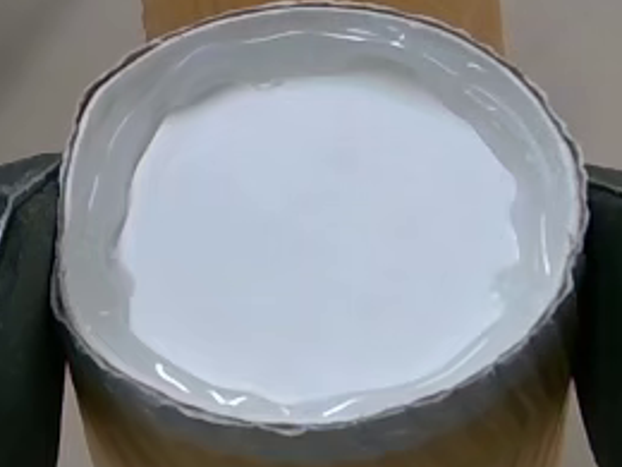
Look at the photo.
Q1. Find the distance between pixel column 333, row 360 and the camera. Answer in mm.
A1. 79 mm

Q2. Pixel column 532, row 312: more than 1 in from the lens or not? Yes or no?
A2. Yes

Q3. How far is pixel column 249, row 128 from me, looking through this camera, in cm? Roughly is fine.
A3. 10 cm

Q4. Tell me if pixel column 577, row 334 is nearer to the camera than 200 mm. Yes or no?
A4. Yes

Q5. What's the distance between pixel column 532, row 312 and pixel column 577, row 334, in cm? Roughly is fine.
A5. 1 cm

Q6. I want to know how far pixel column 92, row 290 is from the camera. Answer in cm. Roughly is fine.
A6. 8 cm

